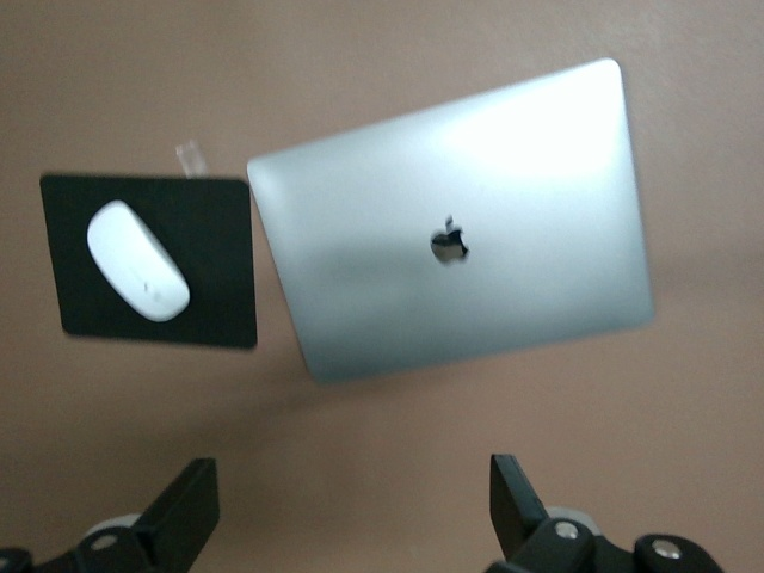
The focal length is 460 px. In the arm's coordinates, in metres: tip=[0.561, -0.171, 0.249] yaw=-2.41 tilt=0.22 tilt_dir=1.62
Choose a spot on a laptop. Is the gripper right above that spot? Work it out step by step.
Laptop: at (468, 227)
Where the gripper would land: (414, 290)
Error right in the image ≈ 0.045 m
Error up in the image ≈ 0.053 m
Image right, in the arm's axes = (cos(yaw), sin(yaw)) = (cos(-2.41), sin(-2.41)) = (-0.744, -0.668)
Image up, in the arm's axes = (-sin(yaw), cos(yaw)) = (0.668, -0.744)
Move = error right × image right + error up × image up = 0.045 × (-0.744, -0.668) + 0.053 × (0.668, -0.744) = (0.002, -0.069) m
Goal = tip + move = (0.561, -0.171) + (0.002, -0.069) = (0.563, -0.240) m
Length of the move = √(0.002² + (-0.069)²) = 0.069 m
Lined up (within 0.02 m)? 0.069 ≥ 0.02, so no
